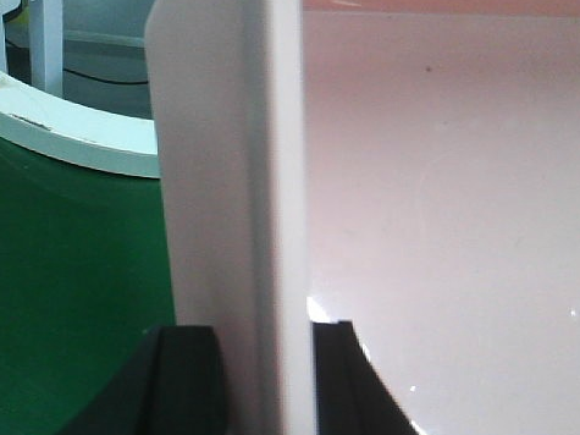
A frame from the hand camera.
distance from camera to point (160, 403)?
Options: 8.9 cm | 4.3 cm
8.9 cm

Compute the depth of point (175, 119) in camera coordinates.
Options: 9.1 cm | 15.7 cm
15.7 cm

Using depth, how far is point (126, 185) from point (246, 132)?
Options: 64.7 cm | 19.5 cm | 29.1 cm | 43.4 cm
43.4 cm

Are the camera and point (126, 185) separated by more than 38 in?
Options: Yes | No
No

